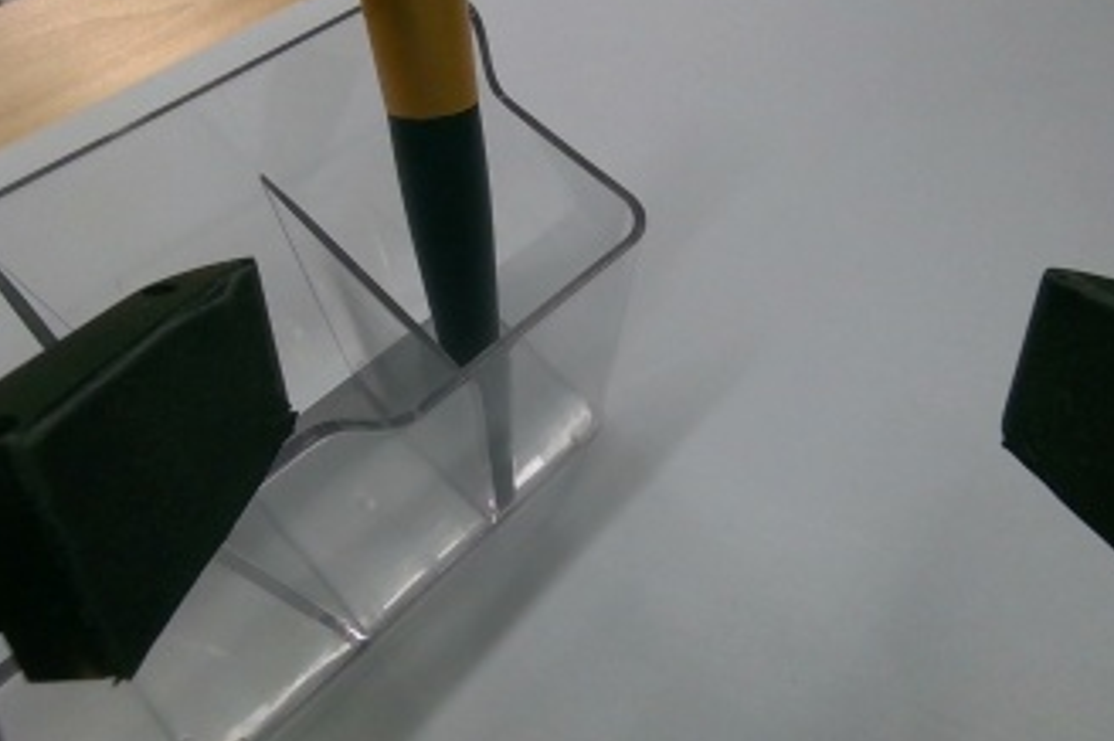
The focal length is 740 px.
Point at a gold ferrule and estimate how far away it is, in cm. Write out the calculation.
Pixel: (433, 56)
Endpoints: (370, 38), (467, 26)
Size in the image = sqrt((467 - 370)**2 + (38 - 26)**2) = 98 px
Physical size ~ 1.6 cm
Depth = focal length * physical size / size in the image = 740 * 1.6 / 98 = 12.1 cm
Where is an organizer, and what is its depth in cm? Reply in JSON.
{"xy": [253, 171], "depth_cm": 13.3}
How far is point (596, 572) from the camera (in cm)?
18.6
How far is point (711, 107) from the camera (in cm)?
26.8
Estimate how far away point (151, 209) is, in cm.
12.3
